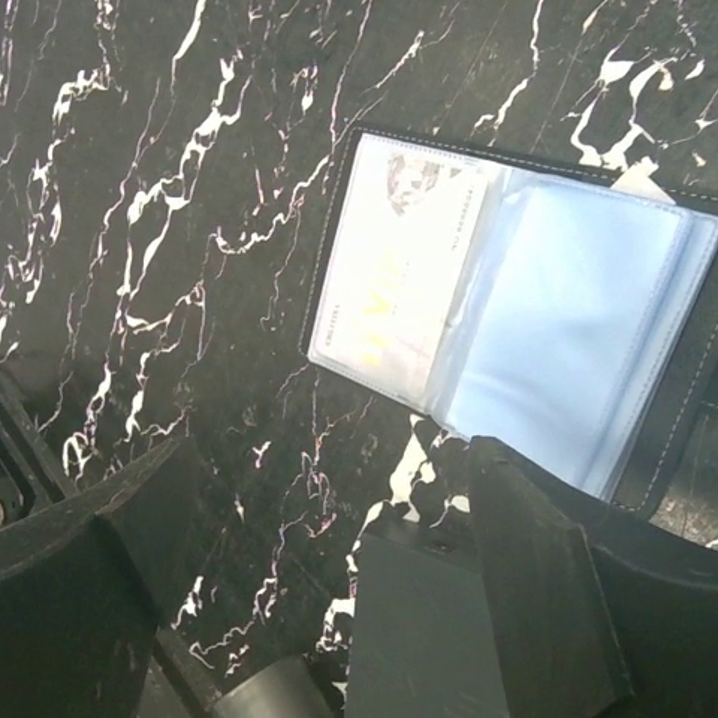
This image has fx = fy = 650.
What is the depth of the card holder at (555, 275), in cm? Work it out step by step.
True span ≈ 9.9 cm
Opposite edges: (459, 434), (569, 167)
Span in pixels = sqrt((569 - 459)^2 + (434 - 167)^2) = 289 px
Depth = focal length * true span / span in pixels = 650 * 9.9 / 289 = 22.3 cm
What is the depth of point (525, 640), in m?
0.105
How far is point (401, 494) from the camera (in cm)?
26.7
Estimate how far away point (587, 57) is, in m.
0.213
